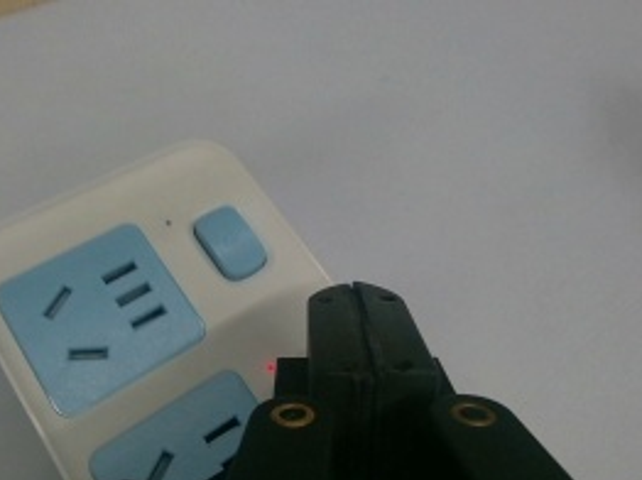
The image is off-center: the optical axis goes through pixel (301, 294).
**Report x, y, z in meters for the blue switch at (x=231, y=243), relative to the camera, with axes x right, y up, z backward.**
(-0.016, 0.012, -0.124)

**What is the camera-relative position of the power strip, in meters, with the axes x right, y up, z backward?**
(-0.035, 0.001, -0.117)

